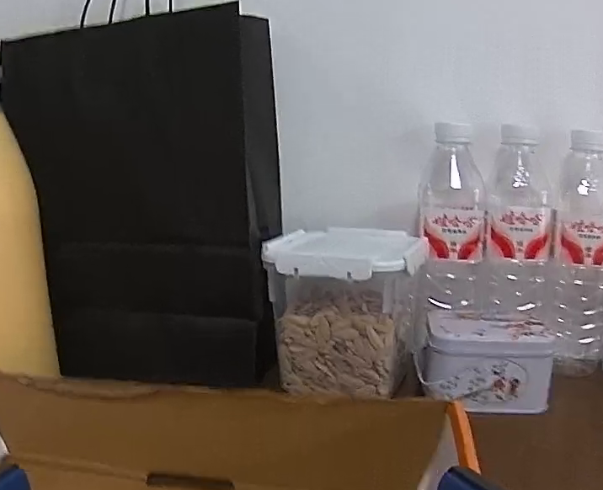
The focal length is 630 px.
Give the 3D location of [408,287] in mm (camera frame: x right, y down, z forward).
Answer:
(85, 33, 497)

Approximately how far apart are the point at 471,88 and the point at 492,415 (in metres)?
0.297

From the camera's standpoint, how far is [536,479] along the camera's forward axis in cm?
38.1

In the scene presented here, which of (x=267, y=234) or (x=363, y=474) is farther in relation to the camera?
(x=267, y=234)

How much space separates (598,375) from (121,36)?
21.08 inches

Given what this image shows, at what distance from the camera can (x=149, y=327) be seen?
0.543 m

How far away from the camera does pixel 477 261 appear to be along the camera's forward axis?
1.787ft

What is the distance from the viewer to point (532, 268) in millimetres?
536

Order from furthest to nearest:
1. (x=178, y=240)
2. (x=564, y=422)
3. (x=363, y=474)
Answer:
(x=178, y=240), (x=564, y=422), (x=363, y=474)

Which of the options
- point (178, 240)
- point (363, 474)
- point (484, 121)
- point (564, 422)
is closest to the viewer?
point (363, 474)

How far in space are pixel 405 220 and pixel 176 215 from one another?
0.221 metres

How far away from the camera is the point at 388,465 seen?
358mm

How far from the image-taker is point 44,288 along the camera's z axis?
49.1 cm

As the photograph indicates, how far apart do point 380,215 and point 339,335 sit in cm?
15.9

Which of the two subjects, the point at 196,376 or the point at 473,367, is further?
the point at 196,376

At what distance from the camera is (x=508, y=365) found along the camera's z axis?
47.3 cm

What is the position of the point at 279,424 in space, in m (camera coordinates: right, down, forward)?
(-0.012, 0.106, 0.362)

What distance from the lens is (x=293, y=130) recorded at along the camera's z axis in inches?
23.85

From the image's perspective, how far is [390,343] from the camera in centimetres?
48.5

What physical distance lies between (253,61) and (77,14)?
24.8 centimetres

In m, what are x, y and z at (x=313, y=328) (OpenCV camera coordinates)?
(0.010, 0.067, 0.498)

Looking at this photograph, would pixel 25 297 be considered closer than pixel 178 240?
Yes

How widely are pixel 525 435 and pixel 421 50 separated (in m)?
0.355
